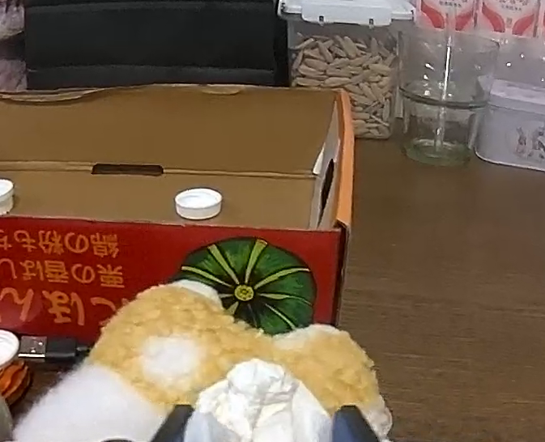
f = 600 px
<question>Estimate depth: the spot at x=77, y=390.</question>
<answer>172 millimetres.</answer>
<question>How far does the camera sit from the spot at x=493, y=189?</question>
<answer>461 millimetres.</answer>
<question>Camera distance of the spot at x=474, y=248?</question>
<answer>368 millimetres.</answer>
<question>Which is at a greater distance from the camera, the spot at x=194, y=214 or the spot at x=220, y=167?</question>
<answer>The spot at x=220, y=167.</answer>
<question>Which is farther out, the spot at x=314, y=198 or the spot at x=466, y=269?</question>
<answer>The spot at x=314, y=198.</answer>
<question>Distance, the spot at x=466, y=269 to the spot at x=314, y=198?</question>
<answer>119 millimetres.</answer>
